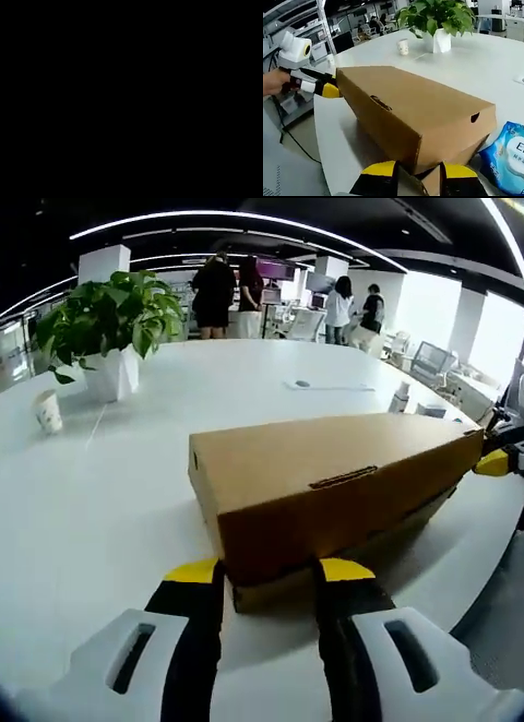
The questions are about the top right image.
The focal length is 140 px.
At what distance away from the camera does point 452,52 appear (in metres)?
0.646

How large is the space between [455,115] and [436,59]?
1.756 feet

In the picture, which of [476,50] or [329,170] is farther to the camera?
[476,50]

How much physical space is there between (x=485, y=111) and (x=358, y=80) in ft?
0.573

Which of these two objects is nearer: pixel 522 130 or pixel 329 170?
pixel 522 130

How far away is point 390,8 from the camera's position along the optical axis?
5.941 meters

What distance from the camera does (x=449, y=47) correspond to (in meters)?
0.666

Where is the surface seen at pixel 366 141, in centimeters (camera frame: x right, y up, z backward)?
(-6.4, -9.9, -31.3)

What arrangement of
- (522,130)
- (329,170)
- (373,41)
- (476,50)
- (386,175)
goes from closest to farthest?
(386,175) → (522,130) → (329,170) → (476,50) → (373,41)

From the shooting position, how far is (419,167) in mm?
100

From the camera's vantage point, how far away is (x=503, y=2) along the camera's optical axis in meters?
3.026

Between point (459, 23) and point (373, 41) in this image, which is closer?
point (459, 23)

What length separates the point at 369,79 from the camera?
21.4 cm

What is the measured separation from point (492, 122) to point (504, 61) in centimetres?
49.3

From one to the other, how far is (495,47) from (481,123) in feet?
2.403

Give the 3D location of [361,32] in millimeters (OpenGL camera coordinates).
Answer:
(-1356, 2583, -5214)

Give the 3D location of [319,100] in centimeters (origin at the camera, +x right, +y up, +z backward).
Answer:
(-32.9, -1.3, -57.4)

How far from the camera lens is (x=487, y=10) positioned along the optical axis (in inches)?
143.00

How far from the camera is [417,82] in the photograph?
205mm

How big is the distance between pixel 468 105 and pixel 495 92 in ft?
0.895

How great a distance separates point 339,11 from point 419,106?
7.121 meters

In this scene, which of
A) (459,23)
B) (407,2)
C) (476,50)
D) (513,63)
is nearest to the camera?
(513,63)

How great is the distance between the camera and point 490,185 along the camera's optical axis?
0.153 meters
